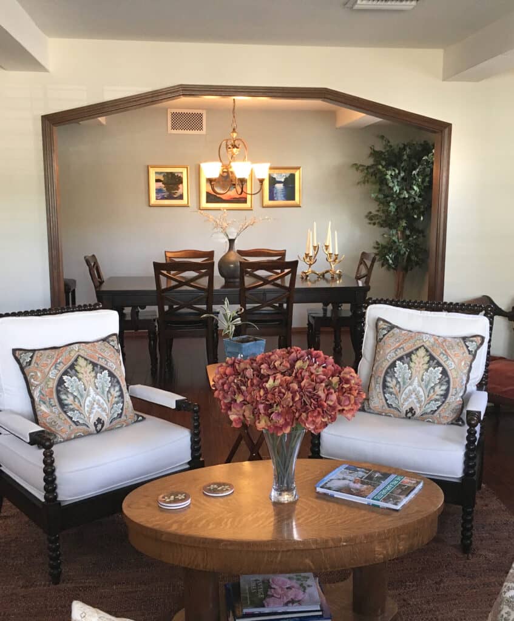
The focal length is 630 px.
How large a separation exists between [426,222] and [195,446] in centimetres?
489

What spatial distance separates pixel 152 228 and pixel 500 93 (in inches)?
160

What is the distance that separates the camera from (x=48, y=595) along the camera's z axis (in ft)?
7.70

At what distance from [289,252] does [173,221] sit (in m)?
1.42

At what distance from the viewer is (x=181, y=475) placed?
230 centimetres

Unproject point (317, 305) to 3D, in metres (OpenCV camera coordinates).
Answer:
(0.75, -0.06, 7.79)

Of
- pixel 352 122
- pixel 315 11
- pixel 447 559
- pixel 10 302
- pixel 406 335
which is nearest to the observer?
pixel 447 559

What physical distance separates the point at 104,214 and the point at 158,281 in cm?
260

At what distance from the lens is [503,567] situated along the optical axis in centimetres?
253

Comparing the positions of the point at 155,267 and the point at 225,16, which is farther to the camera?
the point at 155,267

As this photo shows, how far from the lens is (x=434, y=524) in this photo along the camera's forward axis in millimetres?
1989

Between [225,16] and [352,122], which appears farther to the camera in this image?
[352,122]

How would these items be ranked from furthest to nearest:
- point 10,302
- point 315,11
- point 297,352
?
point 10,302 > point 315,11 > point 297,352

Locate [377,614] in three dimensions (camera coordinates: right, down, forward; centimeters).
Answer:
(40, 100, 208)

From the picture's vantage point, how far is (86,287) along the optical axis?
7320mm

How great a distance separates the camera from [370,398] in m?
3.05

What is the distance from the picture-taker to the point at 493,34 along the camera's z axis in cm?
406

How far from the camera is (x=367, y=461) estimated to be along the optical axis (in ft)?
9.11

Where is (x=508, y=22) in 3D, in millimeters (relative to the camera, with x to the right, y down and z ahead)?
(1556, -1779, 3891)

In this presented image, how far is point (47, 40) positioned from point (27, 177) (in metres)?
0.94

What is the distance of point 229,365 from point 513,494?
2048 millimetres

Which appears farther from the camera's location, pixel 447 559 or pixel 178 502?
pixel 447 559

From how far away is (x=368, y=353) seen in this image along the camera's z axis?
3.26 meters
